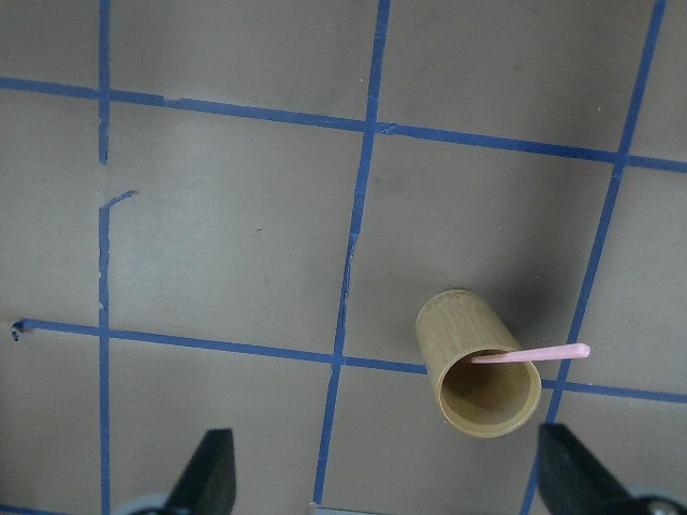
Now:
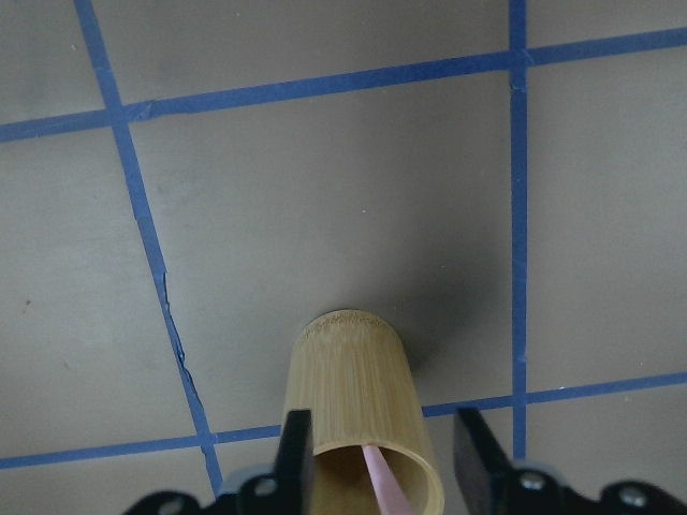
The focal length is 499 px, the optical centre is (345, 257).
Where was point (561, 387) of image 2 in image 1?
[590, 384]
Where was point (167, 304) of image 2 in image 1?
[351, 255]
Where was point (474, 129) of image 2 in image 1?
[583, 194]
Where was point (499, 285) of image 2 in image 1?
[569, 300]
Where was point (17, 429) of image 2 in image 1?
[208, 318]
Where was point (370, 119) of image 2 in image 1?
[523, 171]
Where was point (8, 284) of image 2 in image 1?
[252, 214]
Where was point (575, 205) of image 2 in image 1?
[631, 259]
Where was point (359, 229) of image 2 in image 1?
[492, 238]
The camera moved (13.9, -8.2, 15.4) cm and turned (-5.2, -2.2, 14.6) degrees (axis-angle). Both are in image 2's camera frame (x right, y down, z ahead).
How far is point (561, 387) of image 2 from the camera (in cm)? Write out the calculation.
Same point in image 1: (590, 384)
Lens distortion: small
With the camera's turn undone = (590, 384) rotated by (5.2, 2.2, -14.6) degrees = (629, 271)
Disparity in y = 271 - 387 = -116 px
Pixels from centre = 271 - 257 = 14 px
Depth = (focal length * move down - pixels from centre * move ahead) / disparity = (499 * (-8.2) - 14 * 15.4) / (-116) = (-4091.8 - 215.6) / (-116) = -4307.4 / (-116) = 37.1 cm
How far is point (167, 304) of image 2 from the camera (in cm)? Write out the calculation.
Same point in image 1: (351, 255)
Lens distortion: small
With the camera's turn undone = (351, 255) rotated by (5.2, 2.2, -14.6) degrees = (364, 206)
Disparity in x = 364 - 167 = 197 px
Pixels from centre = 364 - 345 = 19 px
Depth = (focal length * move right - pixels from centre * move ahead) / disparity = (499 * 13.9 - 19 * 15.4) / 197 = (6936.1 - 292.6) / 197 = 6643.5 / 197 = 33.7 cm
